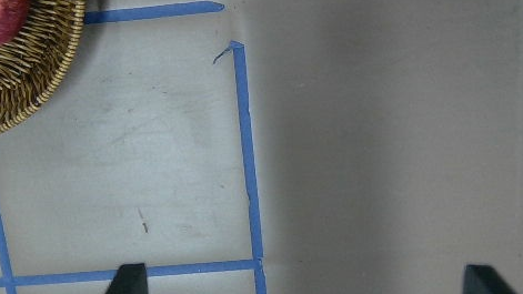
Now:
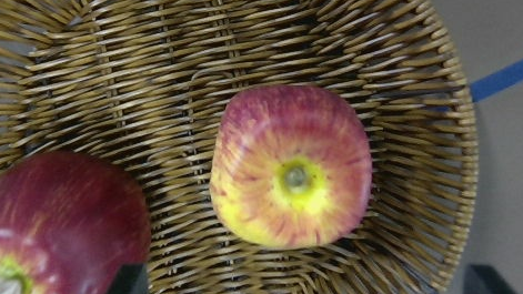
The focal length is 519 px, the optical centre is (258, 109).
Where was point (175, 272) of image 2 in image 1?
out of view
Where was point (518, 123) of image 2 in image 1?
[137, 43]
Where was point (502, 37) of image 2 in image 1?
out of view
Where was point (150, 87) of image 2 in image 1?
out of view
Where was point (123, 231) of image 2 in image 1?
out of view
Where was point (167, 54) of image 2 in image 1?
out of view
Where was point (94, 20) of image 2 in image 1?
out of view
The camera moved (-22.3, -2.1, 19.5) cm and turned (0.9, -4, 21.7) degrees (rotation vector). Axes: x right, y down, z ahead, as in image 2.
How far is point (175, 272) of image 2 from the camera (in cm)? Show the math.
In image 1: out of view, so can't triangulate
Depth ≈ 27.6 cm
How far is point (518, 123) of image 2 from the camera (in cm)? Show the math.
In image 1: (137, 43)
Lens distortion: small
With the camera's turn undone = (137, 43) rotated by (-0.9, 4, -21.7) degrees = (160, 94)
Shift in x = 160 − 518 = -358 px
Pixels from centre = 160 − 258 = -98 px
Depth = (focal length × move right − pixels from centre × move ahead) ÷ shift = (519 × (-22.3) − (-98) × 19.5) ÷ (-358) = (-11573.7 − (-1911)) ÷ (-358) = -9662.7 ÷ (-358) = 27.0 cm
